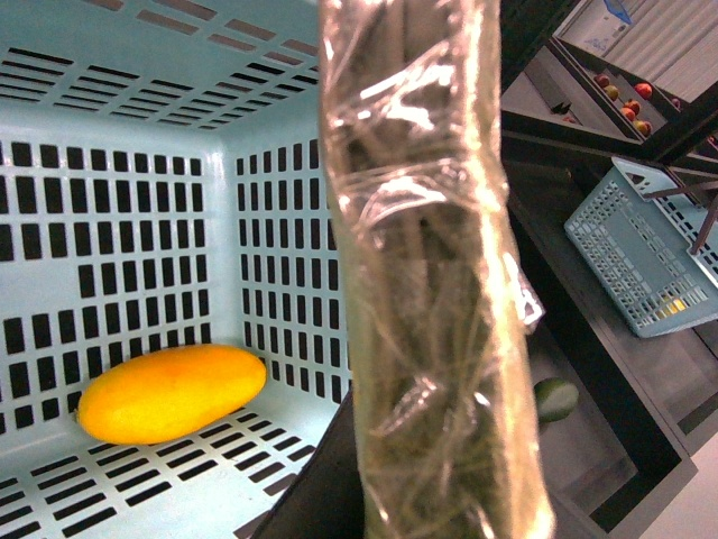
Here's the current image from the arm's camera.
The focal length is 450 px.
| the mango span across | 2.3 in |
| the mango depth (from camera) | 11.4 in |
